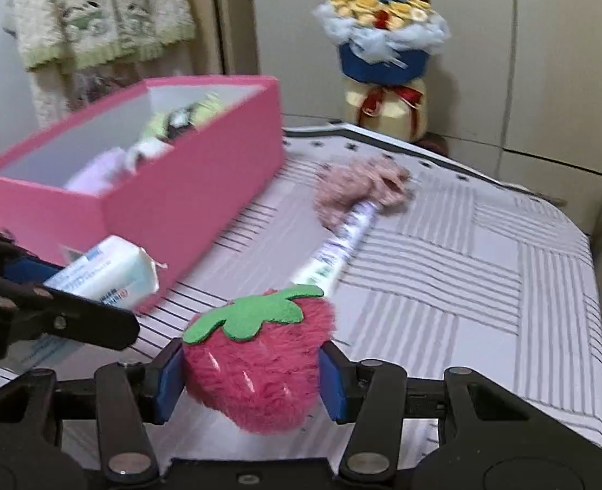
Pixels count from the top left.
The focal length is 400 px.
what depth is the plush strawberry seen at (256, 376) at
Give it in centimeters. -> 12.1 centimeters
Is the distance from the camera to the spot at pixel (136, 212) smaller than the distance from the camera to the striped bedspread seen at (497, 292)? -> Yes
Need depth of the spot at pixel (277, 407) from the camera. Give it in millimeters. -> 119 millimeters
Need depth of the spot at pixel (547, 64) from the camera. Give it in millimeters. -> 790 millimeters
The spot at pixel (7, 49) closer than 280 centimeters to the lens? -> Yes
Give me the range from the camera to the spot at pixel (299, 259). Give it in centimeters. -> 35.4 centimeters
